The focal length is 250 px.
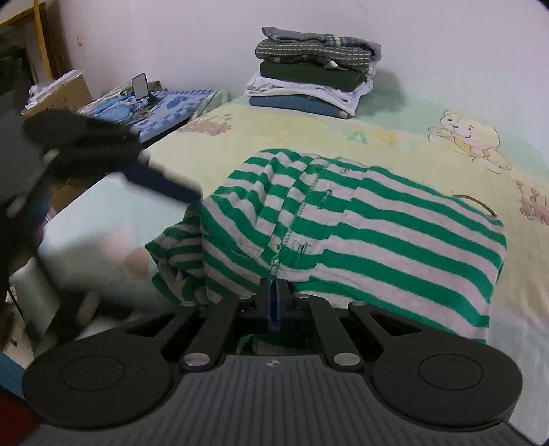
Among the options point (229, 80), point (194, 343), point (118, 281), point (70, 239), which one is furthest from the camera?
point (229, 80)

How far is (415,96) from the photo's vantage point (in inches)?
19.90

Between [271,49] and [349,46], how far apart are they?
15.2 cm

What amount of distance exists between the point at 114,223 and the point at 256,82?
0.387 m

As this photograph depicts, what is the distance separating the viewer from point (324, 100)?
434mm

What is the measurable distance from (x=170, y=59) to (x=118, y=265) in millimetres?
942

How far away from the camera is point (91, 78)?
1.179 m

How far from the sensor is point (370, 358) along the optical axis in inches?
2.51

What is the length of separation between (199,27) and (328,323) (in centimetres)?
94.9

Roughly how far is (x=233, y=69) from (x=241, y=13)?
7.92 inches

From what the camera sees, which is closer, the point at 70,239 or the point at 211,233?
the point at 211,233

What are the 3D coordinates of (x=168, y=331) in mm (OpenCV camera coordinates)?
(-32, 33, 70)

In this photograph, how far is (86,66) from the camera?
44.16 inches

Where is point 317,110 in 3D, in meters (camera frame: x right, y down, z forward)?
(0.086, -0.218, 0.452)

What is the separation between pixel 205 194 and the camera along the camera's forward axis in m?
0.299

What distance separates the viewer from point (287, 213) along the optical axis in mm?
179

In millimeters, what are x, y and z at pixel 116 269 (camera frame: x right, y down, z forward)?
(-158, 46, 223)

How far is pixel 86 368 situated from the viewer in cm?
4.2

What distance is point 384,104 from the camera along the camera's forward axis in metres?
0.490

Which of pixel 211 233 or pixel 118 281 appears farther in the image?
pixel 118 281

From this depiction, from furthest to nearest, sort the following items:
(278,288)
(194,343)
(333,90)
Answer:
(333,90), (278,288), (194,343)

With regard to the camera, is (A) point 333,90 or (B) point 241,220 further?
(A) point 333,90

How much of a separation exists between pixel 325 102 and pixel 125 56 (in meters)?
1.127
